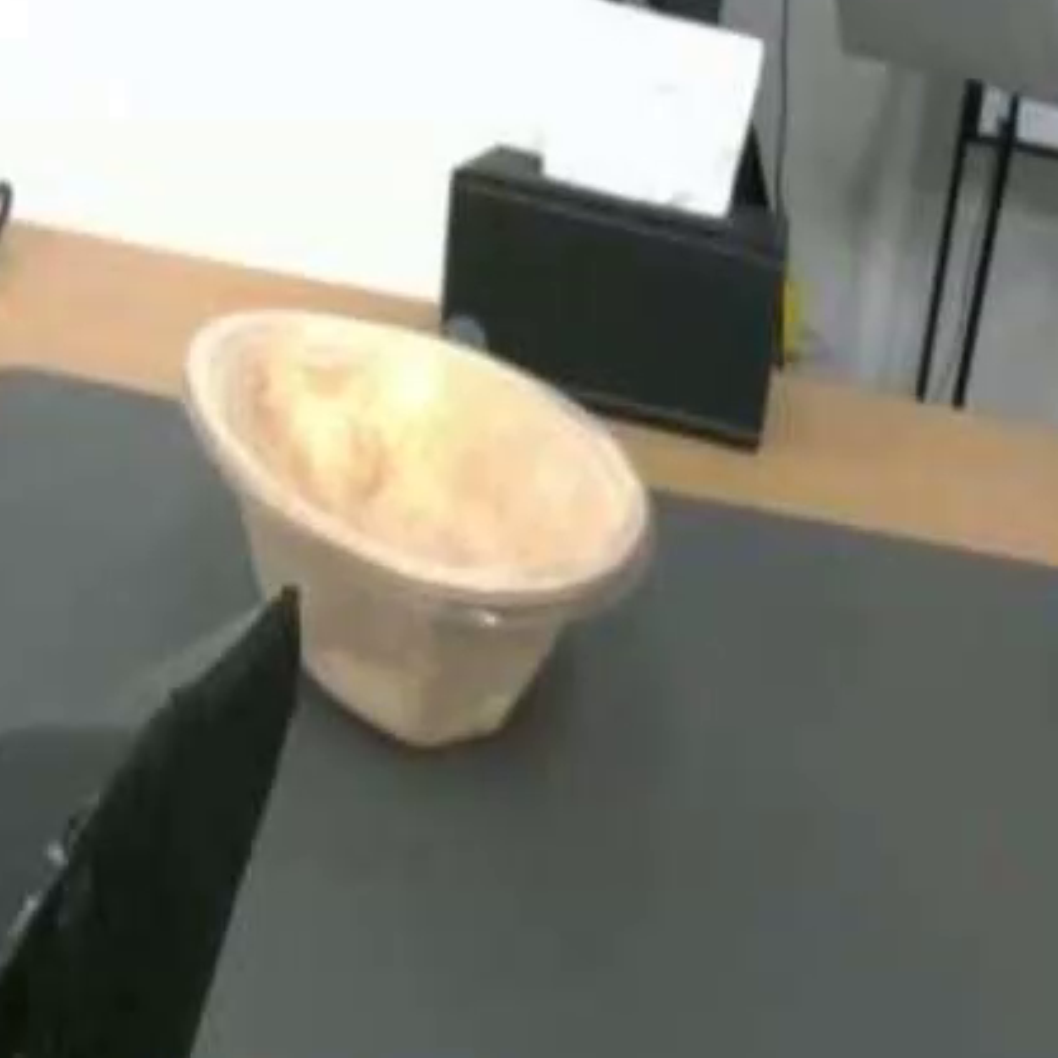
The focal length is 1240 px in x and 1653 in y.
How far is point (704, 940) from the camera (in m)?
0.372
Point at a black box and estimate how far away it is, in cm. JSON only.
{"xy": [640, 308], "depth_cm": 72.9}
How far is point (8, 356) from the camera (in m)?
0.619
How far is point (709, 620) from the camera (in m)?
0.545
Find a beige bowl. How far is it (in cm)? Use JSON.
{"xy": [445, 511], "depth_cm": 49.7}
